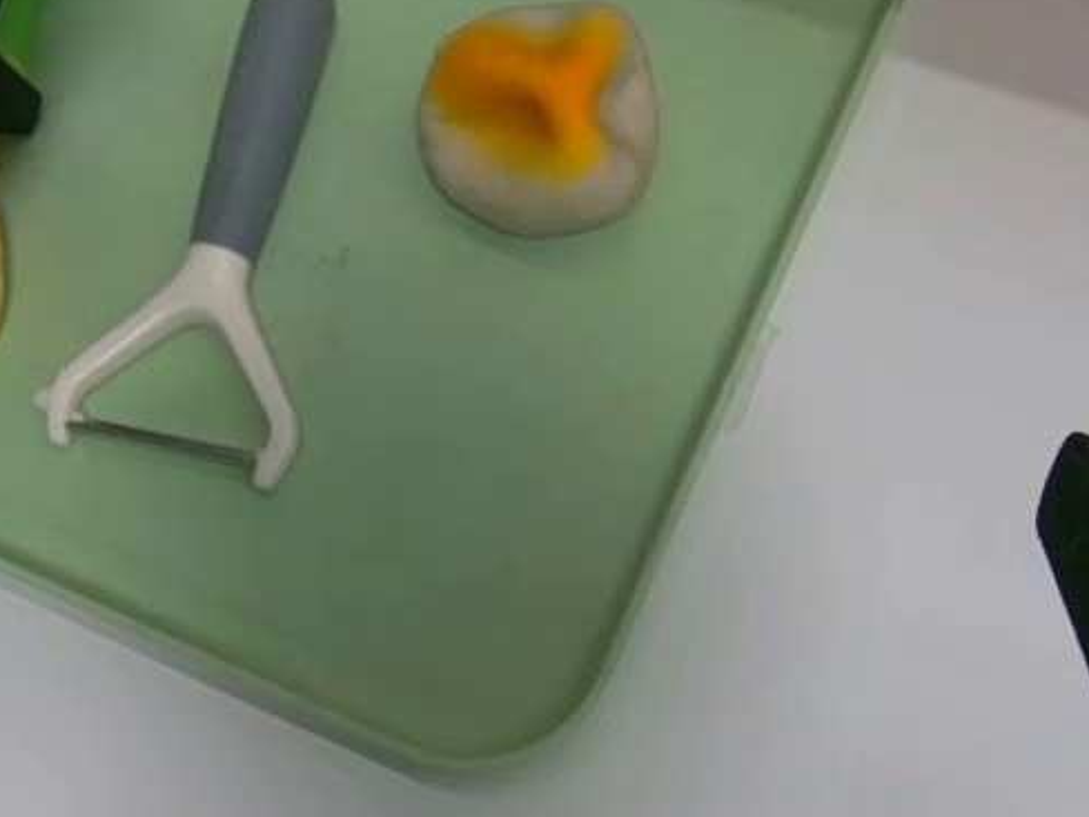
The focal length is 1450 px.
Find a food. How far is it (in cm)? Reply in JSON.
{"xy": [542, 76], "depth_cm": 34.1}
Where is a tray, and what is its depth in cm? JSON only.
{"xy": [404, 599], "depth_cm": 35.5}
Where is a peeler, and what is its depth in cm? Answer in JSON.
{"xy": [295, 16], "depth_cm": 38.5}
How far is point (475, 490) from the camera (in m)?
0.360
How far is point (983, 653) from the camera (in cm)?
33.2
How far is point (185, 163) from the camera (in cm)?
40.0
